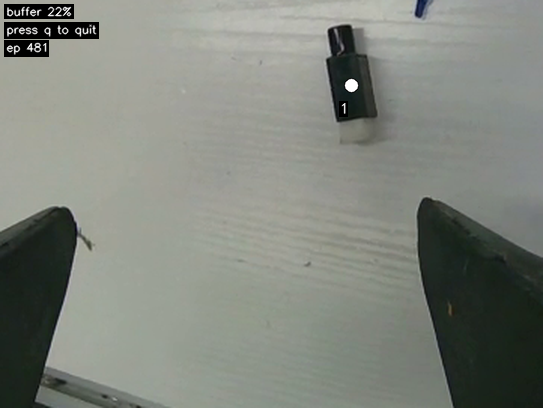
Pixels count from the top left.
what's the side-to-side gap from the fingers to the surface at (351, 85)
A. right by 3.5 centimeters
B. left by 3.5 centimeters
A
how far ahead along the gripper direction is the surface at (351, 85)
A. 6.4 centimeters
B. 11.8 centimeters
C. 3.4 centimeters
A
